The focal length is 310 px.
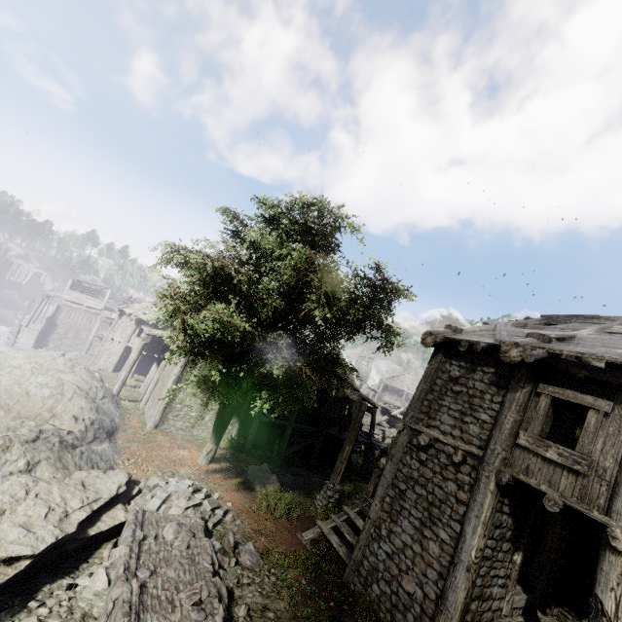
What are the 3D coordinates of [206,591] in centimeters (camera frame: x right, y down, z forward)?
(-222, 597, 665)

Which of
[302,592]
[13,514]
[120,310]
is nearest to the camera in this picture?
[13,514]

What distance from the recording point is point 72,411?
14.5m

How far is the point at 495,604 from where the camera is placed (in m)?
7.26

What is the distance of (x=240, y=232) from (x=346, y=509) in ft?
39.5

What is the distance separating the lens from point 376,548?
8625mm

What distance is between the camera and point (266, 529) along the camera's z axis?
35.8ft

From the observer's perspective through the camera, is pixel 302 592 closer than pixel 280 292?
Yes

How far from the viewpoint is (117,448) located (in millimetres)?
14195

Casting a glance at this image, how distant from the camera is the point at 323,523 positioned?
11.2 m

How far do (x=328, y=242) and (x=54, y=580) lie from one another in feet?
39.7

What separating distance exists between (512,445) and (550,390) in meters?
1.54

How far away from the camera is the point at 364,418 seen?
40.2 meters

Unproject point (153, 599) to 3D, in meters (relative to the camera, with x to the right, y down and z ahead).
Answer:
(-3.10, 5.67, 6.14)

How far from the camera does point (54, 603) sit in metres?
6.22

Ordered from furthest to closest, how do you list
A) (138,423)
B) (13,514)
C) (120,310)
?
1. (120,310)
2. (138,423)
3. (13,514)

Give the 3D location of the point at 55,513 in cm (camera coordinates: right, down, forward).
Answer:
(-616, 489, 754)

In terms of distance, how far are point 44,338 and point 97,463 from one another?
126ft

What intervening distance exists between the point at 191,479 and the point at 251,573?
6.04 metres

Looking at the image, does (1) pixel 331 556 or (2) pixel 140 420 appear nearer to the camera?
(1) pixel 331 556

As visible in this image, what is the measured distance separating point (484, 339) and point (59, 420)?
16450 millimetres

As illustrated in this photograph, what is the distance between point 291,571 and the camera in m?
8.84

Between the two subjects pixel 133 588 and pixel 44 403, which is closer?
pixel 133 588
